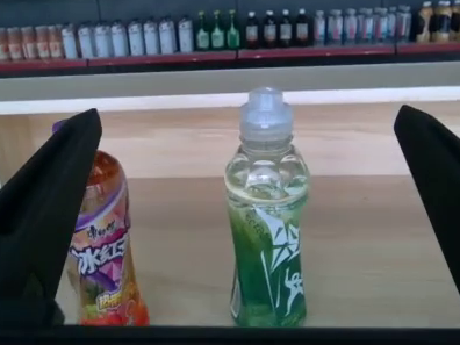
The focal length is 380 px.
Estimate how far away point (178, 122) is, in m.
0.521
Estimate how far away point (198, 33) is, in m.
1.875
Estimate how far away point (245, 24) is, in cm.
184.8
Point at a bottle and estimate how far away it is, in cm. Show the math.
Location: (266, 174)
Edges: (228, 207), (302, 207)
Size in the image = 302 - 228 = 74 px
Actual size ≈ 5.3 cm
Depth = focal length * actual size / size in the image = 380 * 5.3 / 74 = 27.2 cm
